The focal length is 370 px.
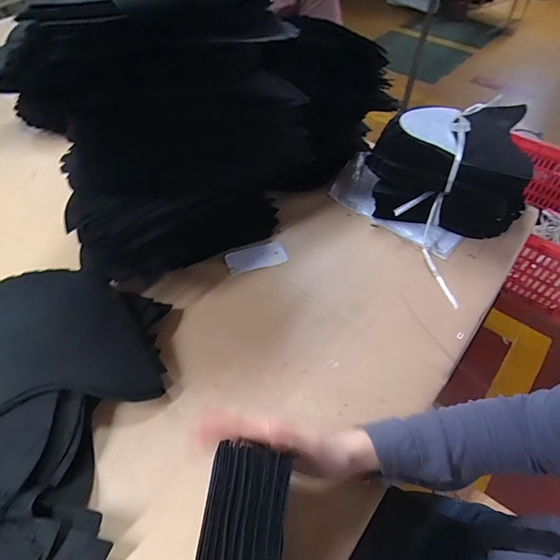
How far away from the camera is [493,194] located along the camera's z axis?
569 millimetres

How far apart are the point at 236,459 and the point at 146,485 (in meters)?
0.20

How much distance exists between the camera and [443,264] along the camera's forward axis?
24.91 inches

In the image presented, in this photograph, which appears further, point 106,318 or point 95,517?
point 106,318

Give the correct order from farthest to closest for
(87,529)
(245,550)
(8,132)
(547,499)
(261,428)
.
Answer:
1. (8,132)
2. (547,499)
3. (261,428)
4. (87,529)
5. (245,550)

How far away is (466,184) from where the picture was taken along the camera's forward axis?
57.6cm

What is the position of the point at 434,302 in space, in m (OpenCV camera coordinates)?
(0.248, 0.037, 0.599)

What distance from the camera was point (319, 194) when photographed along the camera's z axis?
0.73 metres

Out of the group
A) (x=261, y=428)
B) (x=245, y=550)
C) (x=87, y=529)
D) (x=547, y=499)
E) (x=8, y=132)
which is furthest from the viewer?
(x=8, y=132)

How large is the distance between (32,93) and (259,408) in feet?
1.39

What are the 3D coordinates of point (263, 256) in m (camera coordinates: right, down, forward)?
(-0.028, -0.041, 0.651)

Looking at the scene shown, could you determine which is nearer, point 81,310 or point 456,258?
point 81,310

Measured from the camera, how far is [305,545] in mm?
392

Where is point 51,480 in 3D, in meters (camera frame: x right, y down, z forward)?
(-0.251, 0.221, 0.409)

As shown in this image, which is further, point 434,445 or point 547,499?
point 547,499

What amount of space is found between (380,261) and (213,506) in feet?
1.59

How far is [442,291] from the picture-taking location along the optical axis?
0.61 metres

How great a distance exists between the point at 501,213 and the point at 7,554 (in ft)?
2.61

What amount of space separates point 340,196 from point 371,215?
7.3 cm

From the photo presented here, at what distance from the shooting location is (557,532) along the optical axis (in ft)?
1.32

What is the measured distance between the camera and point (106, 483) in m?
0.43

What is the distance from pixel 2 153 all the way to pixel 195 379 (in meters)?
0.69

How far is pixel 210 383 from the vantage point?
0.51 metres
